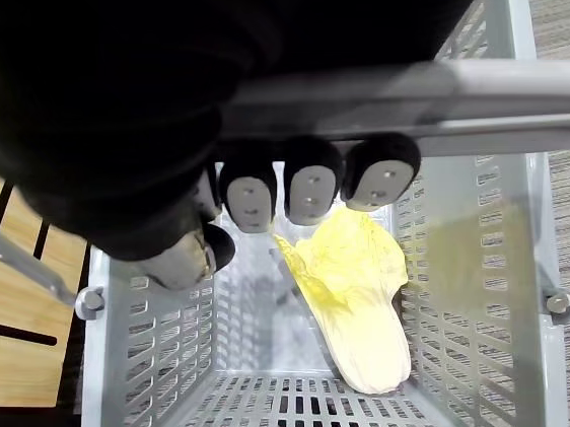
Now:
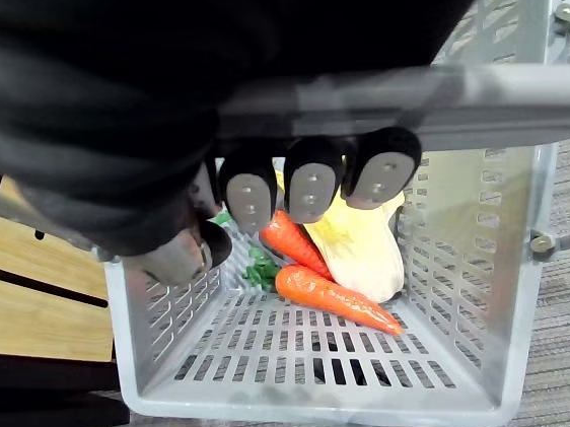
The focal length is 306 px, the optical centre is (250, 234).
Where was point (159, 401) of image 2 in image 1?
out of view
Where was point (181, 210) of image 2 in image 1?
on the gripper
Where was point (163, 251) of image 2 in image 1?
on the gripper
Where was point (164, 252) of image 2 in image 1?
on the gripper
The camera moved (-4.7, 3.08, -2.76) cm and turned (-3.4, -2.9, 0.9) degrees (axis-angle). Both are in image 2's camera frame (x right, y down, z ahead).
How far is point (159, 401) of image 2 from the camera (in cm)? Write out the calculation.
Match in image 1: out of view, so can't triangulate
Estimated depth: about 23.4 cm
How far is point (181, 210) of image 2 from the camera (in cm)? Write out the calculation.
Match in image 1: it moves with the camera, so can't triangulate
Estimated depth: about 7.1 cm
